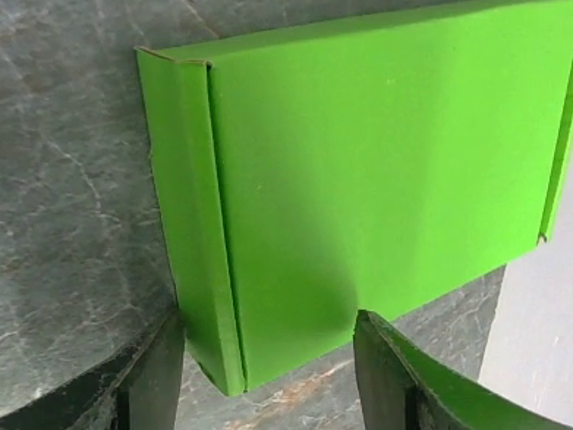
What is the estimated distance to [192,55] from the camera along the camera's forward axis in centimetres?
11.3

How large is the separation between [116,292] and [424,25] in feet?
0.32

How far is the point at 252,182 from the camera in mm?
122

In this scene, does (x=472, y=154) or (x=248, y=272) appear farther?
(x=472, y=154)

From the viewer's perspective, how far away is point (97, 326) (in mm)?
137

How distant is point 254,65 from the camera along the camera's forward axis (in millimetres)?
114

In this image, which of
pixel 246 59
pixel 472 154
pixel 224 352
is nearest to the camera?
pixel 246 59

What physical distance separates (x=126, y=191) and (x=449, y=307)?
14.4 centimetres

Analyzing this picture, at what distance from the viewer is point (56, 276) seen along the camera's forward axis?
0.13 m

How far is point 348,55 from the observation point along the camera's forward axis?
5.00 inches

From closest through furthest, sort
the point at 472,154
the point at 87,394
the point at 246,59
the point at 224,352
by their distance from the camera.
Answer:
the point at 87,394
the point at 246,59
the point at 224,352
the point at 472,154

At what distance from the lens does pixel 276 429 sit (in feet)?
0.62

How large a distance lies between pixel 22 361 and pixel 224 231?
2.24 inches

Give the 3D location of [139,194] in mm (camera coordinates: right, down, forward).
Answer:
(-34, -5, 133)

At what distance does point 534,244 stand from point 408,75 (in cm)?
9.1

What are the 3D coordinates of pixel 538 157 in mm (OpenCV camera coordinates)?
(79, -18, 182)

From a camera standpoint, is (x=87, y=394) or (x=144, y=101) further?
(x=144, y=101)

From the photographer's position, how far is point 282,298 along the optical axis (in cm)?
13.8

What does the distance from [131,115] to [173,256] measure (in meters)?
0.04

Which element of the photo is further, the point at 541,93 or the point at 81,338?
the point at 541,93

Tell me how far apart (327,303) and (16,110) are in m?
0.08

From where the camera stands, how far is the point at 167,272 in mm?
145

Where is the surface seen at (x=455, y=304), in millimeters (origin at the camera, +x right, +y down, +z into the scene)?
(67, 36, 228)
